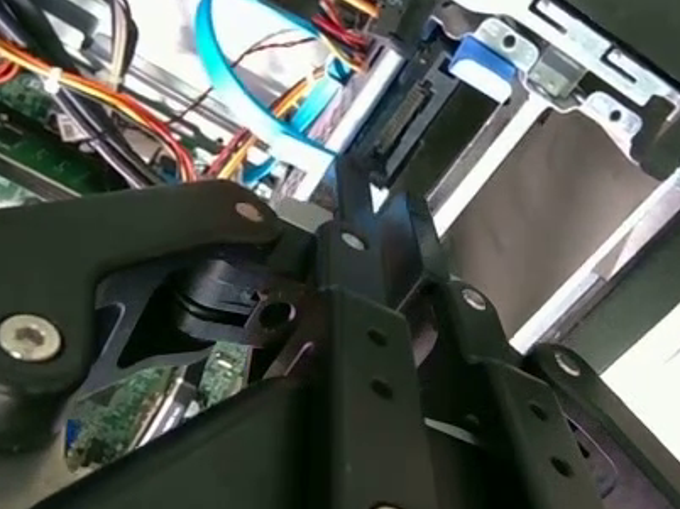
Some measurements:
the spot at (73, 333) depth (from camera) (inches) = 2.8
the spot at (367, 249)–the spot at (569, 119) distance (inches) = 8.1
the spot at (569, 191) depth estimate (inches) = 10.4
